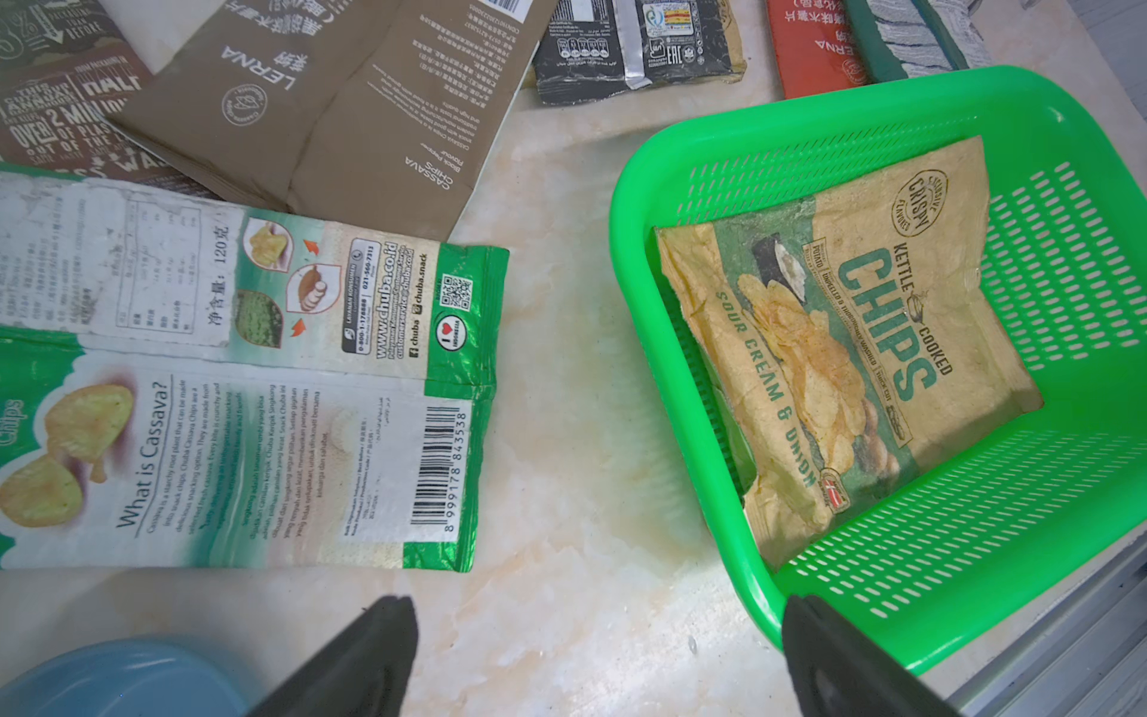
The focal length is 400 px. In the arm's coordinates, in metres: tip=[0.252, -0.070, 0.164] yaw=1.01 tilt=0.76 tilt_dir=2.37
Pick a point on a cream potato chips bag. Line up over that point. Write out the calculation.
Cream potato chips bag: pixel (850, 334)
Spot straight below the gripper: (536, 537)
Offset right in the picture ≈ 0.214 m
Offset up in the picture ≈ 0.123 m
Picture right, in the arm's axes = (cos(yaw), sin(yaw)) = (cos(1.01), sin(1.01)) = (0.532, 0.847)
Picture up, in the arm's axes = (-sin(yaw), cos(yaw)) = (-0.847, 0.532)
Move = offset right × picture right + offset up × picture up = 0.214 × (0.532, 0.847) + 0.123 × (-0.847, 0.532) = (0.010, 0.247) m
Target = tip + move = (0.252, -0.070) + (0.010, 0.247) = (0.262, 0.177) m
Length of the move = √(0.010² + 0.247²) = 0.247 m
Lined up before moving (within 0.02 m)? 0.247 ≥ 0.02, so no
